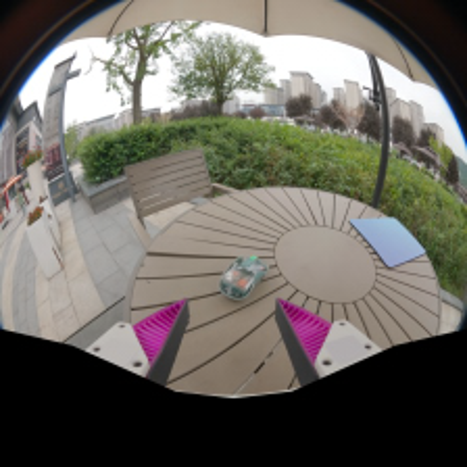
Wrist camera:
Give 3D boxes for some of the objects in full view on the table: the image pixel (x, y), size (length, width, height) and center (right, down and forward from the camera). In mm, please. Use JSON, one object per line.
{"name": "clear plastic container", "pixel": [242, 276], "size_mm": [83, 51, 26], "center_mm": [17, 75, 300]}

